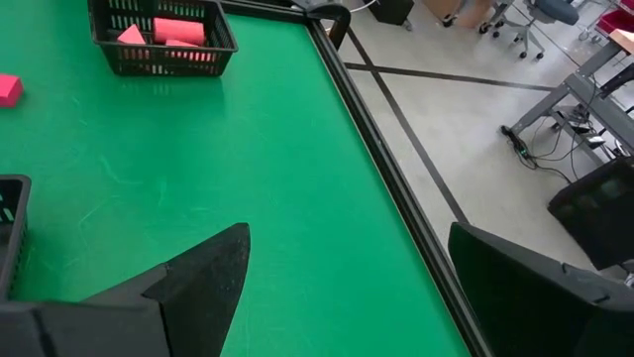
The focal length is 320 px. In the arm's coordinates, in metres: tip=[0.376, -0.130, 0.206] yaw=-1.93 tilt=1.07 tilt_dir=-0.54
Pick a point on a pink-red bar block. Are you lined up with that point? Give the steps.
Pink-red bar block: at (12, 89)
Going straight down, the gripper lands at: (250, 355)
Offset right in the picture ~ -0.262 m
Offset up in the picture ~ 0.204 m
Picture right, in the arm's axes = (cos(yaw), sin(yaw)) = (cos(-1.93), sin(-1.93)) = (-0.352, -0.936)
Picture up, in the arm's axes = (-sin(yaw), cos(yaw)) = (0.936, -0.352)
Move = offset right * picture right + offset up * picture up = -0.262 * (-0.352, -0.936) + 0.204 * (0.936, -0.352) = (0.283, 0.173) m
Target = tip + move = (0.376, -0.130) + (0.283, 0.173) = (0.659, 0.043) m
Distance to move = sqrt(0.283**2 + 0.173**2) = 0.332 m
Lined up (within 0.02 m)? 0.332 >= 0.02, so no
